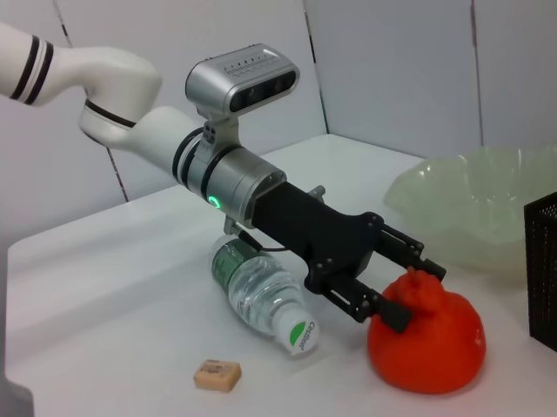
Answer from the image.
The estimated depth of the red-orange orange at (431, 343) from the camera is thirty-five centimetres.
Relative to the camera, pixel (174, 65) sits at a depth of eighty-eight centimetres.
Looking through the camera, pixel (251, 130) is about ninety-eight centimetres away.
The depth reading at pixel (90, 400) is forty-five centimetres.
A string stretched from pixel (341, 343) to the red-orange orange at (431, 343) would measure ten centimetres.
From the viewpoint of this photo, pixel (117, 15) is eighty-two centimetres away.
